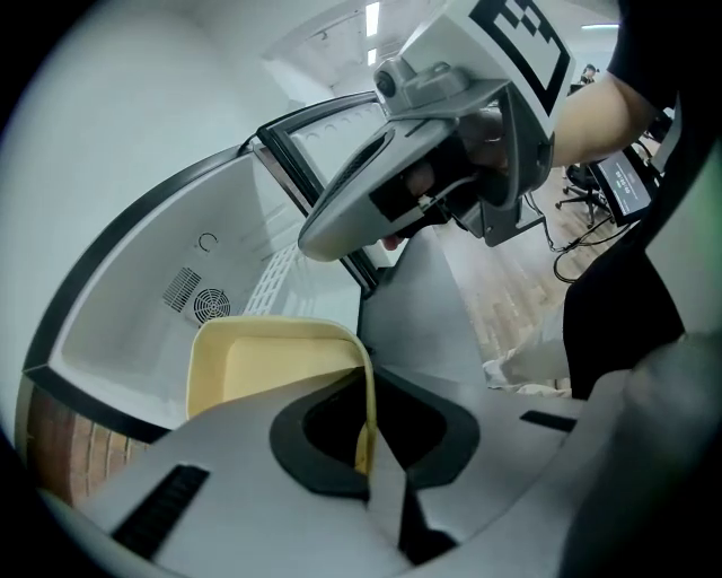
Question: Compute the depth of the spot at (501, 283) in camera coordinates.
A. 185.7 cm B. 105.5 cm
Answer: B

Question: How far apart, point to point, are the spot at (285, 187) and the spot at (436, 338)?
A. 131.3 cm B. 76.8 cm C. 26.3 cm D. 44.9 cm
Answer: D

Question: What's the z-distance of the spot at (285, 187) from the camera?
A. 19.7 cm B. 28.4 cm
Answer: B

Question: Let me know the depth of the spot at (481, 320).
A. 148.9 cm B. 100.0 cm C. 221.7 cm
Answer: B

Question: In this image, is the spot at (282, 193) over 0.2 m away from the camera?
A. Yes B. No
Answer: A

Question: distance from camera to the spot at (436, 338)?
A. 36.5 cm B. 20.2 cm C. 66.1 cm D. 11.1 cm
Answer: A

